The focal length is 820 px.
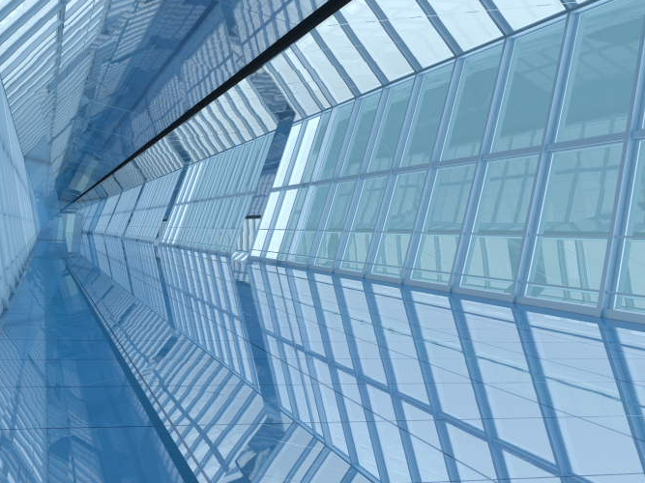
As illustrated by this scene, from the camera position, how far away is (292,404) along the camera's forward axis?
461 centimetres

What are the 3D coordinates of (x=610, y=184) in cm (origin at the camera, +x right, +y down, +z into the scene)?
(1426, -283, 4245)

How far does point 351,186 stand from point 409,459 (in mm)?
35892

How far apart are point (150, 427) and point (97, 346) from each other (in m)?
2.57

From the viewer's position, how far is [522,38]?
4241 cm

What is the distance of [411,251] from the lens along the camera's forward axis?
16632 millimetres

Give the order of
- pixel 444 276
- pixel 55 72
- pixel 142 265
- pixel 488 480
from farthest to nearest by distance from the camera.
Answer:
pixel 444 276, pixel 142 265, pixel 55 72, pixel 488 480

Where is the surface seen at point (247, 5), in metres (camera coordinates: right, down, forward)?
(-0.99, -3.02, 10.55)

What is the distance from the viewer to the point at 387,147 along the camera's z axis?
39.1 metres

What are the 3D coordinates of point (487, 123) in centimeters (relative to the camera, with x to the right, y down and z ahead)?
(296, -205, 1487)

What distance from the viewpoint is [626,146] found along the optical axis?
11.0 metres

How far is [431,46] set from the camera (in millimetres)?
14831

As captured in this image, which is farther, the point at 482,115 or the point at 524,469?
the point at 482,115

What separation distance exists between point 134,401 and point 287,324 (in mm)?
4014

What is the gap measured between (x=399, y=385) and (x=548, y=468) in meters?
1.75

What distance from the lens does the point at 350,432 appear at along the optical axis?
4053mm

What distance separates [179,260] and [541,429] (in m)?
20.7

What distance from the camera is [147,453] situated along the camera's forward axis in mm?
3525

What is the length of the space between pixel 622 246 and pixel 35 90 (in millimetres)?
16382

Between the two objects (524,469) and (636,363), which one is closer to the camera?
(524,469)

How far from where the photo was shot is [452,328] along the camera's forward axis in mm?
8682

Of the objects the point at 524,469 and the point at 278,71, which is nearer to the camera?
the point at 524,469

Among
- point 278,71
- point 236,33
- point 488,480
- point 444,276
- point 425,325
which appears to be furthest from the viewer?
point 444,276
